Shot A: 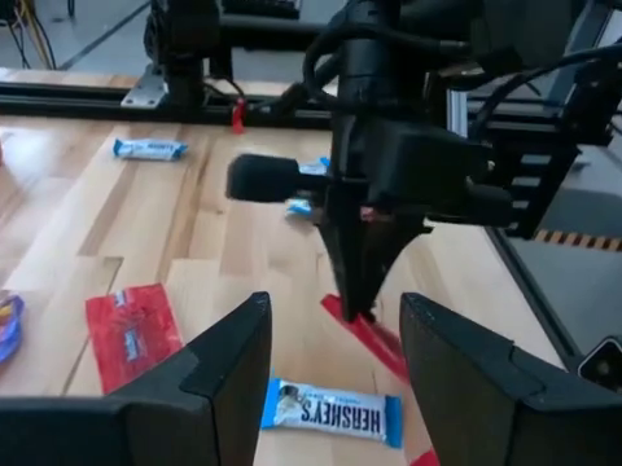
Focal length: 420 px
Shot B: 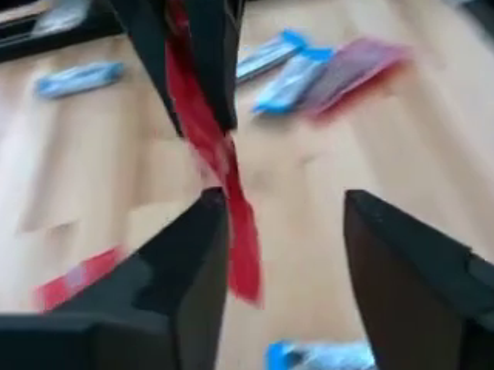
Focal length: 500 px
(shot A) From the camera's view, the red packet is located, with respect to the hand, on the left.
